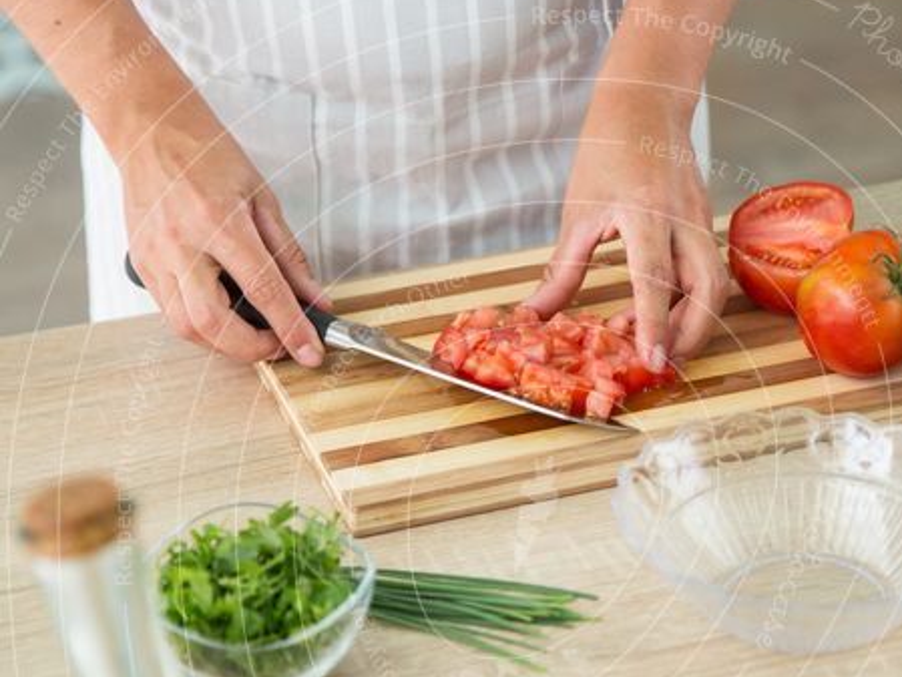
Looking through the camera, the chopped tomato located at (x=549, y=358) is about 140 cm away.
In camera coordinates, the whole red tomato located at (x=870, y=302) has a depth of 138 cm.
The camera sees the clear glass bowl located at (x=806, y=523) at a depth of 131 cm.
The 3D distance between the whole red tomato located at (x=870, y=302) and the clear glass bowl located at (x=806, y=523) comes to 14 cm.
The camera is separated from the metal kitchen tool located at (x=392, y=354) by 142 cm.
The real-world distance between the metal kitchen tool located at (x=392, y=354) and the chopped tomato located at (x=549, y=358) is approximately 8 cm.
